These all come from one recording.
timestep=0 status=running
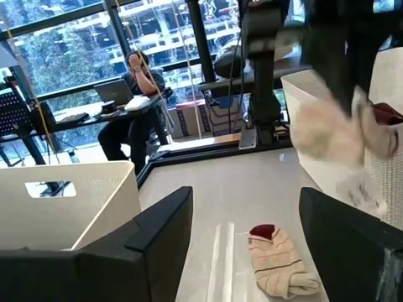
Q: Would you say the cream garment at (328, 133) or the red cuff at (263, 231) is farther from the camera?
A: Farther: the red cuff
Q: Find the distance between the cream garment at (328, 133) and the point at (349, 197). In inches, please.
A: Around 8.0 inches, point to point.
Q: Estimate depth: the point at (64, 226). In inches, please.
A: Approximately 17.2 inches.
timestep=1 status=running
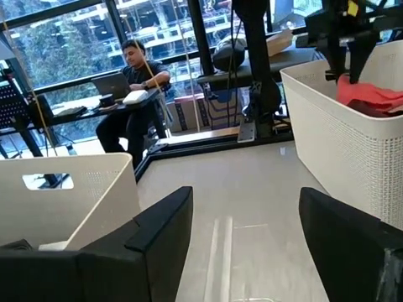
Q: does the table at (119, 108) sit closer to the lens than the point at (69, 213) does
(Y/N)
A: N
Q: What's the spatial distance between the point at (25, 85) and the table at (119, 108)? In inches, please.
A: Somewhere around 40.2 inches.
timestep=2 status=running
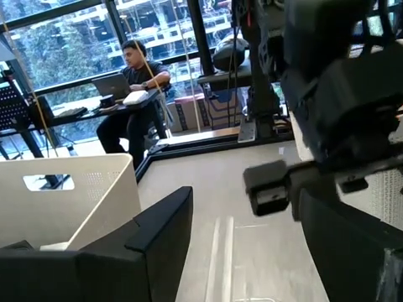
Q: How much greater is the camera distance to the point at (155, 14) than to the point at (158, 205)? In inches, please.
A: 130.0 inches farther.
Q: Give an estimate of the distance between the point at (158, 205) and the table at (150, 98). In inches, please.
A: Looks like 97.9 inches.
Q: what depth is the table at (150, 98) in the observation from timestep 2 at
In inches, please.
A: 97.8 inches.
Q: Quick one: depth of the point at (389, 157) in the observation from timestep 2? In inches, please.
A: Close to 7.6 inches.
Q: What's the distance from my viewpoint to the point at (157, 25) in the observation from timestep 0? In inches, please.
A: I'd say 129.0 inches.
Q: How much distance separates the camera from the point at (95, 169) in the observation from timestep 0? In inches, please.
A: Looks like 15.2 inches.
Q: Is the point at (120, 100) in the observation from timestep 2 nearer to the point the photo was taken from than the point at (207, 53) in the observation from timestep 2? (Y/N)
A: N
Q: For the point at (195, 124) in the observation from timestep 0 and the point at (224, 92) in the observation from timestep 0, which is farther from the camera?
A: That's the point at (195, 124) in the observation from timestep 0.
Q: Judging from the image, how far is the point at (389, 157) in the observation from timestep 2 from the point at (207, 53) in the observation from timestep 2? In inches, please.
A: The distance is about 39.7 inches.
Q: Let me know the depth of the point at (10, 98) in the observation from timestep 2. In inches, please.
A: Roughly 95.5 inches from the viewpoint.
